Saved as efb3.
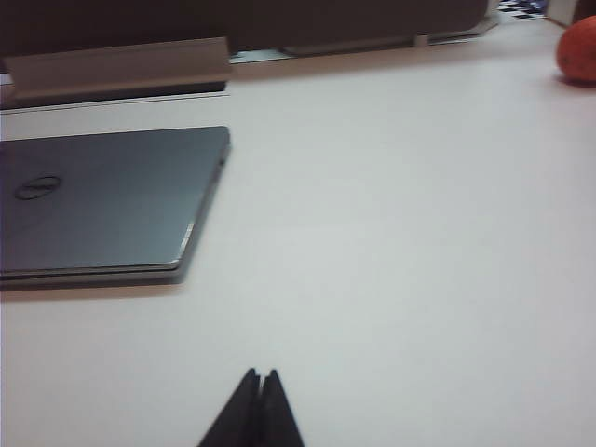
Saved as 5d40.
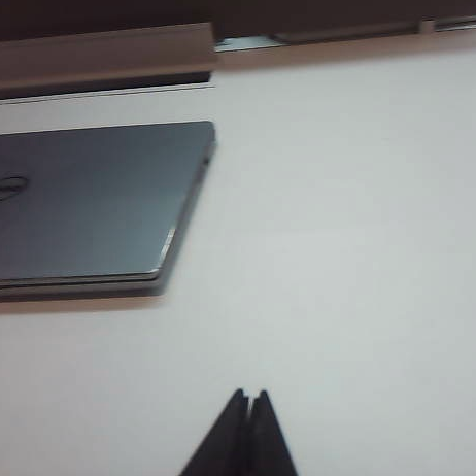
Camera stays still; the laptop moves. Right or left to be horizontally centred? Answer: right
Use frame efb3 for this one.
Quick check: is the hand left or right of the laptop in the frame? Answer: right
